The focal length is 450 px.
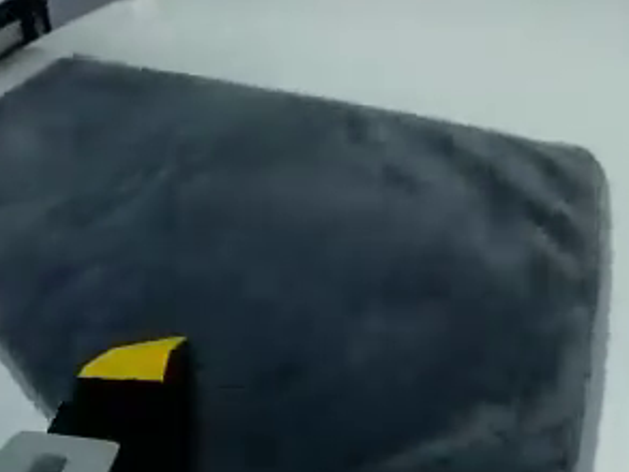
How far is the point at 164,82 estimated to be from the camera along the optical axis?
0.465m

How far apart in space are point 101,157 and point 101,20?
0.583m

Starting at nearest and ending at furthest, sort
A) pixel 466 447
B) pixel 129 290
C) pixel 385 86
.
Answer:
1. pixel 466 447
2. pixel 129 290
3. pixel 385 86

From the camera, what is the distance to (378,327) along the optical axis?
21.5 cm

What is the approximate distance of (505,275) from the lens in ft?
0.727

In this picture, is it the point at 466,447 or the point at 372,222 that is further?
the point at 372,222

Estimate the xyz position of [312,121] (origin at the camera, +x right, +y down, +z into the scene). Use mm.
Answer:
(-3, -93, 366)

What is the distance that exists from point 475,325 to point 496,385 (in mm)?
34

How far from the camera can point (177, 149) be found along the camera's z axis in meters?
0.358

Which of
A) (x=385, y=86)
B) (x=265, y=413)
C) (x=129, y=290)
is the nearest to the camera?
(x=265, y=413)

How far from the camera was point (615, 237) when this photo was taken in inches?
9.07

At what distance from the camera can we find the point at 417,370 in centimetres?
19.4

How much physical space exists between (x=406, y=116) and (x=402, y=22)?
275 mm

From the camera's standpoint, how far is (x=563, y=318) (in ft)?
0.640

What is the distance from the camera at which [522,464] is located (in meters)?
0.152

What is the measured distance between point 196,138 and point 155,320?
0.182 m

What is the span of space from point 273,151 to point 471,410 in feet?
0.768

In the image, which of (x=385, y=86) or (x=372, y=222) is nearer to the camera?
(x=372, y=222)

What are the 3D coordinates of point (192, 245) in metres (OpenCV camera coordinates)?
(-0.076, 0.008, 0.274)

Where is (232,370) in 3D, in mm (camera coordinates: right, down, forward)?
(-41, 64, 208)

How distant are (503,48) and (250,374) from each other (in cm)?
45.4

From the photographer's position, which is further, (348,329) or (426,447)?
(348,329)

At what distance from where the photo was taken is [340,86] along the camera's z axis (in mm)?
412
